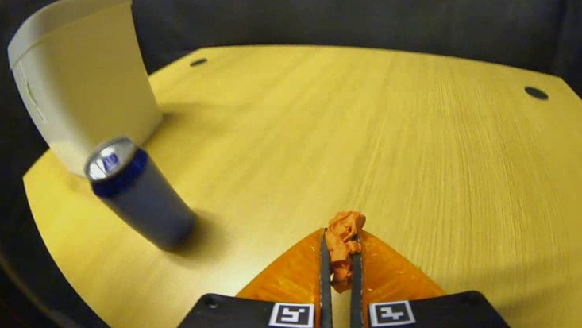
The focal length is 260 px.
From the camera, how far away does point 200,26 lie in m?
0.775

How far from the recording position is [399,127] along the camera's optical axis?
31.6cm

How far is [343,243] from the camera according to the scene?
0.126m

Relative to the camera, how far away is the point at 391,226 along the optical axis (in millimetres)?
210

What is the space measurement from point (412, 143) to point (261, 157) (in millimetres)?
181

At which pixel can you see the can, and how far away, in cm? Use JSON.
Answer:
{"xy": [141, 195], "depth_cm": 17.3}

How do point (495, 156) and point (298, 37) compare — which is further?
point (298, 37)

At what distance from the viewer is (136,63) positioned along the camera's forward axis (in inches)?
12.01

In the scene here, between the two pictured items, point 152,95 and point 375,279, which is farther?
point 152,95

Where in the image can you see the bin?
[87,77]

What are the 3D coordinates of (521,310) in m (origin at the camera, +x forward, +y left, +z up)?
(0.111, -0.171, -0.141)

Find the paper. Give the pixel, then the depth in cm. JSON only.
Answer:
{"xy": [342, 243], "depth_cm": 12.7}

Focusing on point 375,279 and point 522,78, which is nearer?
point 375,279

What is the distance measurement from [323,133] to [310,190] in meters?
0.103

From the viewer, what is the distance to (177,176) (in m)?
0.302

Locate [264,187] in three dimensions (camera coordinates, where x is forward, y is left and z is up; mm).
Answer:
(270, 28, -27)

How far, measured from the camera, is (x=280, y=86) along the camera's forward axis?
17.92 inches

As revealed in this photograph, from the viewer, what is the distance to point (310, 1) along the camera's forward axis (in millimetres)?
594

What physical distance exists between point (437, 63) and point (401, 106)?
0.260 m

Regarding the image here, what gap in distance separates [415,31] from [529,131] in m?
0.434
